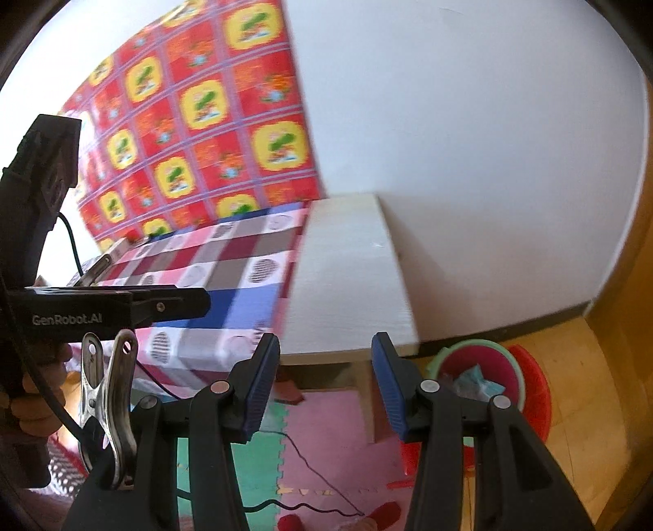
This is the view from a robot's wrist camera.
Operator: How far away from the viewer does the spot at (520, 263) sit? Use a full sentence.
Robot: From the lens, the spot at (520, 263) is about 65.8 cm away.
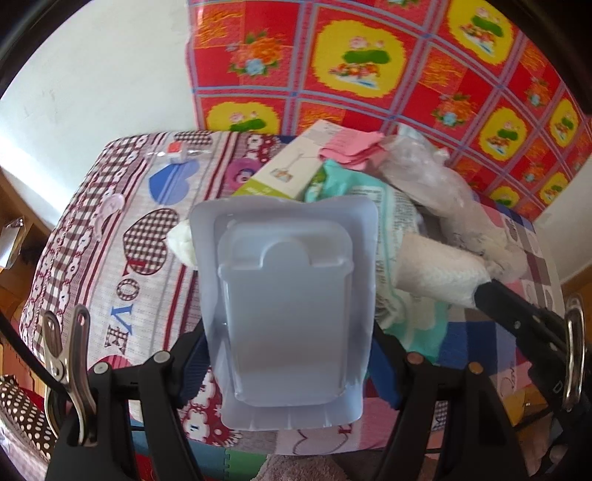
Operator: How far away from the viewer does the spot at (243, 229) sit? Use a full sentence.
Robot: From the lens, the spot at (243, 229) is about 8.2 cm away.
